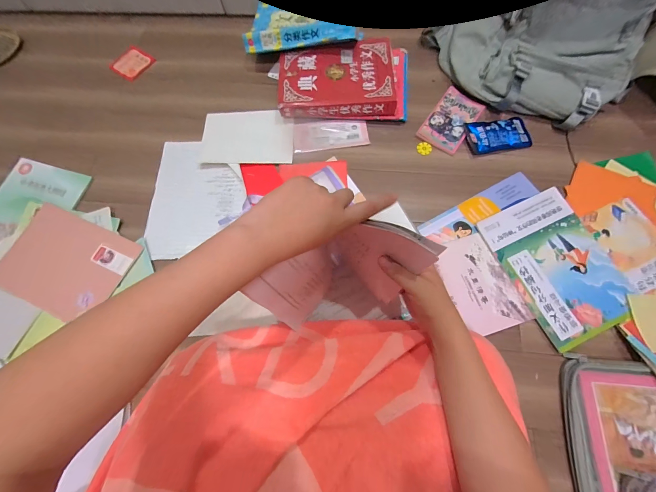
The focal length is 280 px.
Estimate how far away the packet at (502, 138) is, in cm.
61.0
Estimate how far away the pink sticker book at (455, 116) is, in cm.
62.6
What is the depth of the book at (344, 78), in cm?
65.0
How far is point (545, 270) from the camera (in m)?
0.51
